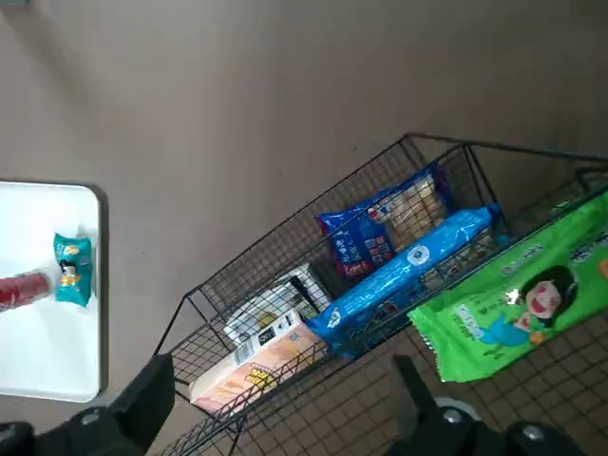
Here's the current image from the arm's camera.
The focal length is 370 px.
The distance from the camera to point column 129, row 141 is 0.597 m.
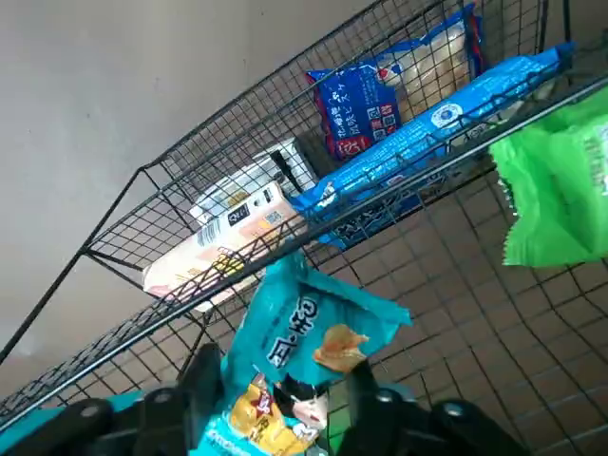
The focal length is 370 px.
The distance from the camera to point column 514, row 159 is 0.114 m.
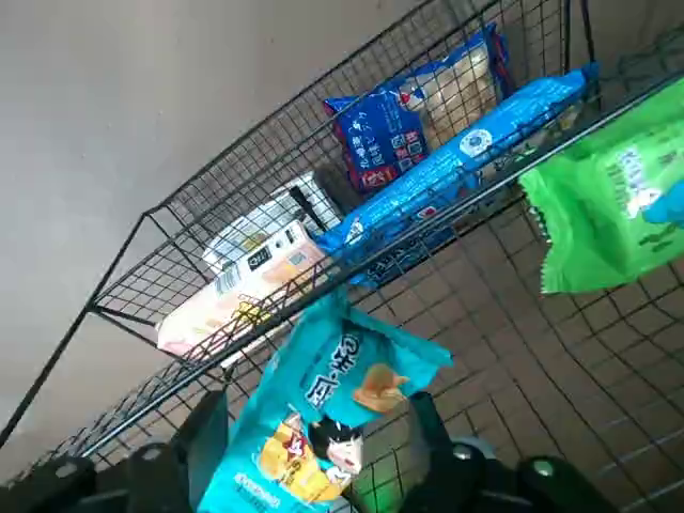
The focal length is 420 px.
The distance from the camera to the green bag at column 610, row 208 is 0.123 m.
